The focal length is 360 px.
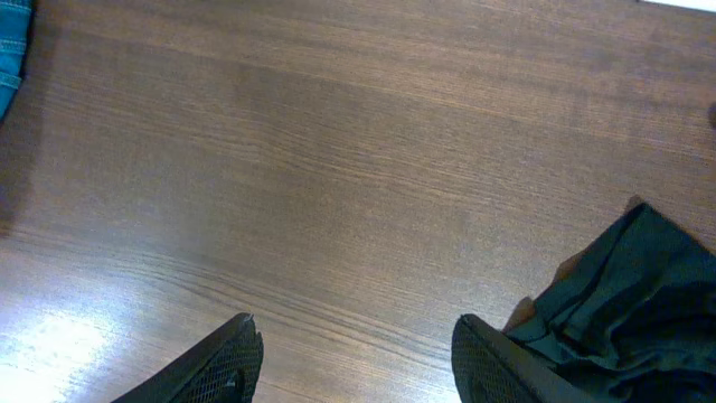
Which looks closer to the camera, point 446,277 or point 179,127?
point 446,277

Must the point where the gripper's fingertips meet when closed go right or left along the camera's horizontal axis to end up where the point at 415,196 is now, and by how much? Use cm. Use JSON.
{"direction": "right", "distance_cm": 6.5}

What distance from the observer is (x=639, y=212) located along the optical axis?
1.174 feet

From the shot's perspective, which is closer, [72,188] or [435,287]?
[435,287]

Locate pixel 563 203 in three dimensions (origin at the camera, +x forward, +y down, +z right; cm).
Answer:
(37.3, 0.3, 21.6)

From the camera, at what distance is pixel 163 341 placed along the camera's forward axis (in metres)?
0.408

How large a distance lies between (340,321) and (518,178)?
0.792 ft

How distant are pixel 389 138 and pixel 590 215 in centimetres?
22.1

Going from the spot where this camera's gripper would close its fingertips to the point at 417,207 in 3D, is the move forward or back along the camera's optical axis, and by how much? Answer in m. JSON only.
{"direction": "forward", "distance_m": 0.293}

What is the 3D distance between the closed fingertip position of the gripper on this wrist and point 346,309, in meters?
0.306

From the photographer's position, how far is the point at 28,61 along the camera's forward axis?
44.1cm

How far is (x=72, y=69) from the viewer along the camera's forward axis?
0.435 m

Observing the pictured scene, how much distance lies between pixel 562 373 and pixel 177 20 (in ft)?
1.847

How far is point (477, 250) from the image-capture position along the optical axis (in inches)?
14.93

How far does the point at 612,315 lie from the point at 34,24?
0.728 metres

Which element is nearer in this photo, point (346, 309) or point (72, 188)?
point (346, 309)

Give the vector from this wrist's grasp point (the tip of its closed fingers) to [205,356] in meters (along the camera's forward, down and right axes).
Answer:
(-0.027, -0.006, -0.028)

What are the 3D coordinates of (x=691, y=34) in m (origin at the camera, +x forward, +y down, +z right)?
(0.369, -0.170, 0.344)

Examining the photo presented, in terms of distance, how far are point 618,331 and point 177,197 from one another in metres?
0.477

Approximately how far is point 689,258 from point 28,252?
71.5cm

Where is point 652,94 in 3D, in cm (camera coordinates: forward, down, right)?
(37.0, -10.9, 30.7)

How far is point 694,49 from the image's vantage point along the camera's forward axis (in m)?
0.368

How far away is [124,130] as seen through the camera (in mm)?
425

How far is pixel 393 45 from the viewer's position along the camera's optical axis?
399 mm

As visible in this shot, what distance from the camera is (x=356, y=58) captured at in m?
0.402
